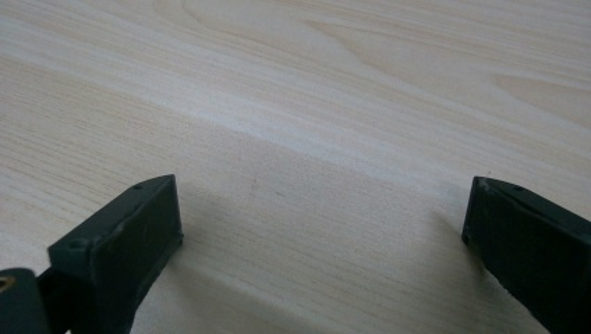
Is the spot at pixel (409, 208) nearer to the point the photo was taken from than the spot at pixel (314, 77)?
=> yes
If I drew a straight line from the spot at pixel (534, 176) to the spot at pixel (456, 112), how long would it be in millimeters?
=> Roughly 36mm in a straight line.
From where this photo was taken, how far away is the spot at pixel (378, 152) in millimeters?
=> About 113mm.
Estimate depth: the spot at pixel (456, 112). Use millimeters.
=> I'd say 122mm.
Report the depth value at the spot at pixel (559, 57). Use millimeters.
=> 137mm, roughly.
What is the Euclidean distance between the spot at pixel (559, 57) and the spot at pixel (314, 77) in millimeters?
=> About 113mm apart.
